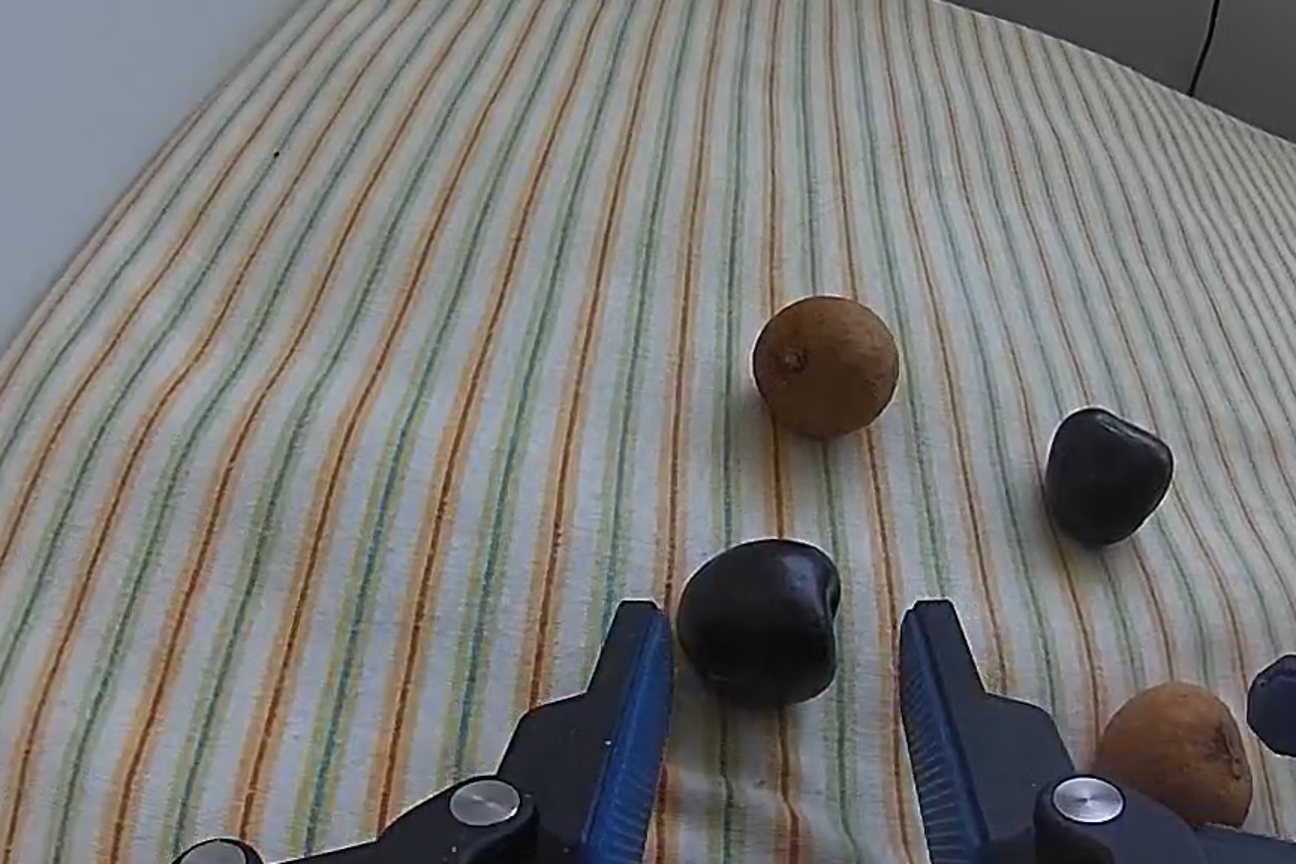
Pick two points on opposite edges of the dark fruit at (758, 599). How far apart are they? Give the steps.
Actual size ≈ 2.4 cm
Edges: (758, 541), (758, 706)
Apparent size = 706 - 541 = 165 px
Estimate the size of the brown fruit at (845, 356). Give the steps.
Actual size ≈ 2.5 cm
Edges: (762, 398), (890, 334)
Apparent size = √((890 - 762)² + (398 - 334)²) = 143 px
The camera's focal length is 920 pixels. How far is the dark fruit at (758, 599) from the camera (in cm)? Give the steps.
Distance from the camera = focal length · actual size / apparent size = 920 · 2.4 / 165 = 13.4 cm
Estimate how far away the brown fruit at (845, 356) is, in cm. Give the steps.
Distance from the camera = focal length · actual size / apparent size = 920 · 2.5 / 143 = 16.1 cm
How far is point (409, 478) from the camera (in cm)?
13.9
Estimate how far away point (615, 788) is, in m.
0.085
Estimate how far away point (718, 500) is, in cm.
15.4
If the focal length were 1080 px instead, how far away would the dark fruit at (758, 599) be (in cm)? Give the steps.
Distance from the camera = focal length · actual size / apparent size = 1080 · 2.4 / 165 = 15.7 cm
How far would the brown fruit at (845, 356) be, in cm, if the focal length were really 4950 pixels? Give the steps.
Distance from the camera = focal length · actual size / apparent size = 4950 · 2.5 / 143 = 86.5 cm
